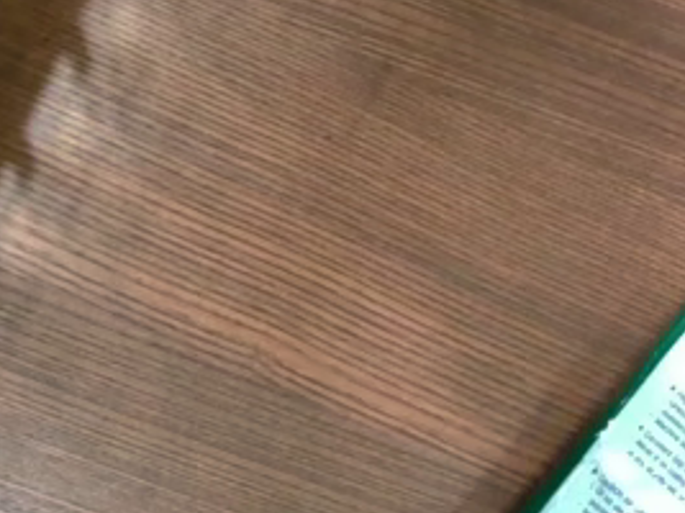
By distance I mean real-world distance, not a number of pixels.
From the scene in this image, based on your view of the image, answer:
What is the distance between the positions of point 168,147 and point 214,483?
0.336ft

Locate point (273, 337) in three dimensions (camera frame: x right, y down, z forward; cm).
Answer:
(-2.1, 2.4, 25.3)

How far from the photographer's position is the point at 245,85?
0.248 meters

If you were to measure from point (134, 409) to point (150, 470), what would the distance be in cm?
1.9

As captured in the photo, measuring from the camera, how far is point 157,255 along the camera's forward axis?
247 millimetres

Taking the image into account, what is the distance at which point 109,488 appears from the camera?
0.250 m

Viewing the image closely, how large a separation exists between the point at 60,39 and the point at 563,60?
0.152m

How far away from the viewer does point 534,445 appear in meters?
0.263

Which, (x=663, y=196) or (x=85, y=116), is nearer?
(x=85, y=116)

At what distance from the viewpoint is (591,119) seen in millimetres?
260

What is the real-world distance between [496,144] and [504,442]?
0.299 ft

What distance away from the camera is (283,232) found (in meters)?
0.251

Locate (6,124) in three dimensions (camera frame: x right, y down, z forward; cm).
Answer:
(-10.0, -3.9, 24.0)

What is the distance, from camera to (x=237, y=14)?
0.246 meters

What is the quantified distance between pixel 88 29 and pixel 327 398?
132mm

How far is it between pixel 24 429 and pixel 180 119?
0.104 metres

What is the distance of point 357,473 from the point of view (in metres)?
0.258

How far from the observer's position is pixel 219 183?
0.815 ft

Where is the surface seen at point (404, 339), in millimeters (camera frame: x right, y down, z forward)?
(18, 25, 257)
